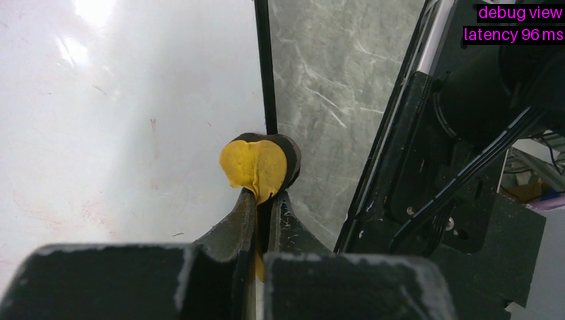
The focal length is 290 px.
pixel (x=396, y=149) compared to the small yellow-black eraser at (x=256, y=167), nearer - The small yellow-black eraser at (x=256, y=167)
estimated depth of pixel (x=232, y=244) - 8 cm
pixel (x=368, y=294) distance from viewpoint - 3 cm
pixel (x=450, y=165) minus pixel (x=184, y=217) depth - 4 cm
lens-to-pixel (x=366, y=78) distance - 22 cm
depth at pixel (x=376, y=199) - 20 cm
